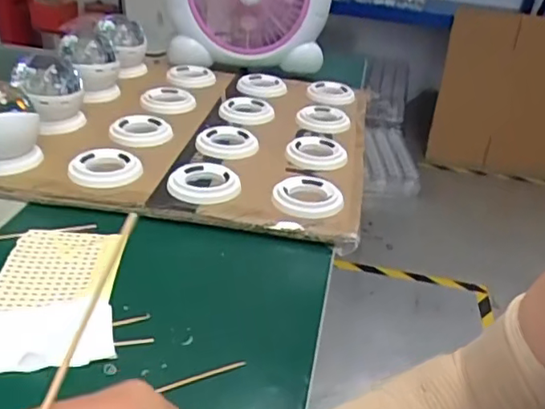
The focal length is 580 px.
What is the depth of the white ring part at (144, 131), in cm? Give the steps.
Endpoints: (108, 131), (173, 131)
True size ≈ 7.6 cm
Apparent size = 173 - 108 = 65 px
Distance = focal length * true size / apparent size = 580 * 7.6 / 65 = 67.8 cm
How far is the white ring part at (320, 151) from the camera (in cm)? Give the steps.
Endpoints: (285, 153), (347, 153)
True size ≈ 7.3 cm
Apparent size = 347 - 285 = 62 px
Distance = focal length * true size / apparent size = 580 * 7.3 / 62 = 68.3 cm
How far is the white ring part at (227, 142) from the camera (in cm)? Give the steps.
Endpoints: (195, 142), (258, 142)
True size ≈ 7.5 cm
Apparent size = 258 - 195 = 63 px
Distance = focal length * true size / apparent size = 580 * 7.5 / 63 = 69.0 cm
